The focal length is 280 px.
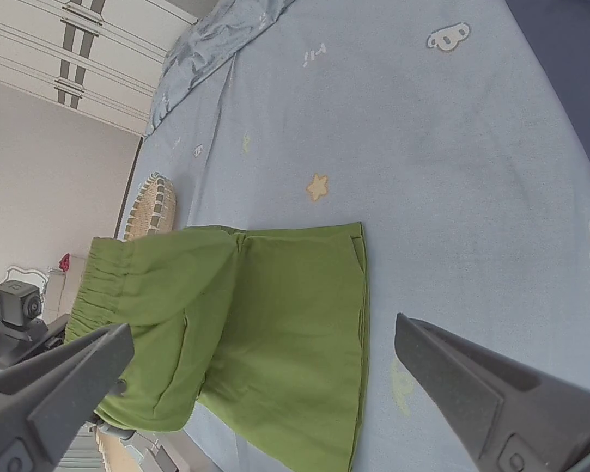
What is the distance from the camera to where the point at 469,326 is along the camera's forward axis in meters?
0.208

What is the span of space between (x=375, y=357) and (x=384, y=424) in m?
0.062

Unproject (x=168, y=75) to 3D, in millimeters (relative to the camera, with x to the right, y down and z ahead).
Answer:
(-514, -652, 964)

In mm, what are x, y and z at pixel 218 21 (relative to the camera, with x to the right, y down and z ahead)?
(-212, -623, 655)

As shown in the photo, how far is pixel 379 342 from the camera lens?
260mm

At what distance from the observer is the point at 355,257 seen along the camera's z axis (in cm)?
28.8

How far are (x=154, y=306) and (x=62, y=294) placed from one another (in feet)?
11.434

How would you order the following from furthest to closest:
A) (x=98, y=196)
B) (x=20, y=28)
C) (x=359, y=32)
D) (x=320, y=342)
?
(x=98, y=196)
(x=20, y=28)
(x=359, y=32)
(x=320, y=342)

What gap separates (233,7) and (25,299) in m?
0.831

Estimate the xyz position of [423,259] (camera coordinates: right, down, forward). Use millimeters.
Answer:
(114, 23, 247)

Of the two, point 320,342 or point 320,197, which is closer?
point 320,342

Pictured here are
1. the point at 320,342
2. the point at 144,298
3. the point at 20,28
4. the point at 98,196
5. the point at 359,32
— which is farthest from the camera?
the point at 98,196

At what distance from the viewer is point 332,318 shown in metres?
0.293

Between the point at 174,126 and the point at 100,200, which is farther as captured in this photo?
the point at 100,200

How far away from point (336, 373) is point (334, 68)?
0.393 m

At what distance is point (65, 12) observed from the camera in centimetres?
88.2

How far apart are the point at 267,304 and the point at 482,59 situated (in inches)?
14.36

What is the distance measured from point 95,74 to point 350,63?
1958mm

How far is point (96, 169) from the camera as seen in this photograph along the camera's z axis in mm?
2919

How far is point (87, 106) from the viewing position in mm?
1790

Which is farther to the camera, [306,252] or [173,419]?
[306,252]

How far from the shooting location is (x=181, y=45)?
1.011 meters

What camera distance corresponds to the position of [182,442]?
0.430 meters
